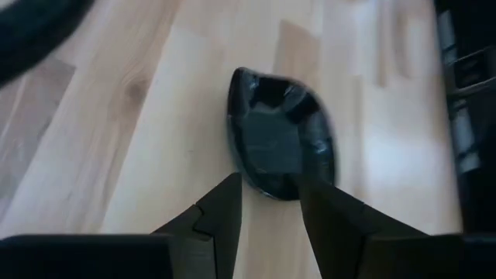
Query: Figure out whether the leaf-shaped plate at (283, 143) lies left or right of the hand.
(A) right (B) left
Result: A
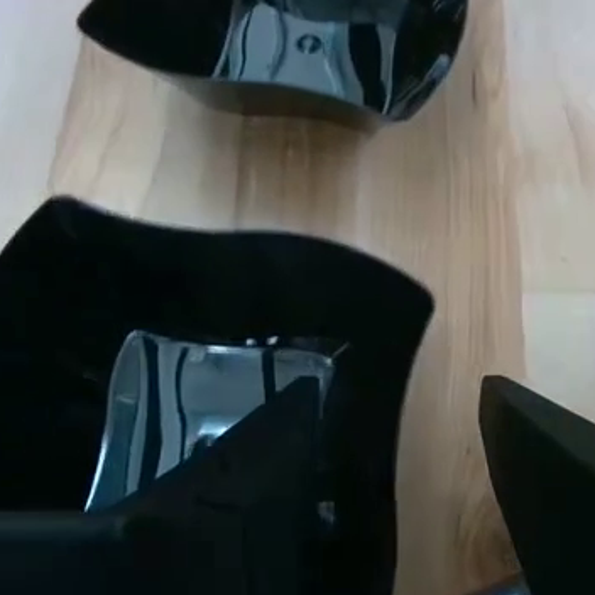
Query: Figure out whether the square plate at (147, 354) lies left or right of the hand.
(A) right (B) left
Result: B
